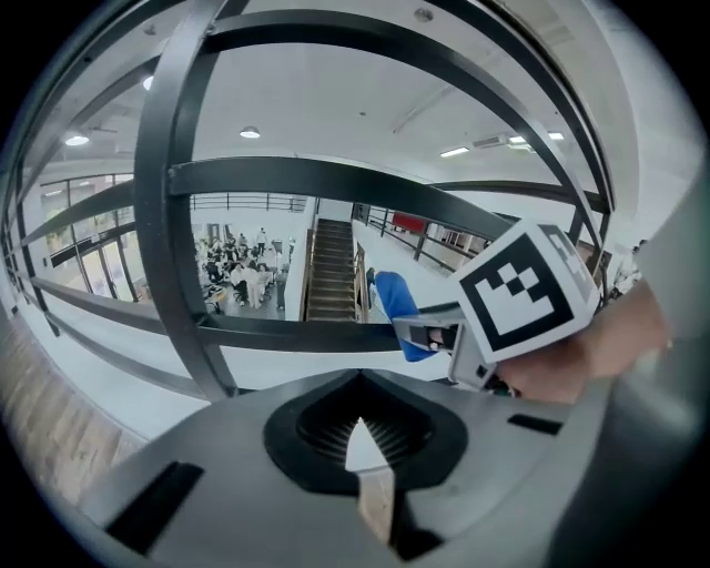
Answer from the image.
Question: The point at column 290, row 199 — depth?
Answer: 5.25 meters

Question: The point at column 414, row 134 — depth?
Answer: 4.26 meters

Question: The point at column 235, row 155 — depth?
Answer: 4.11 meters

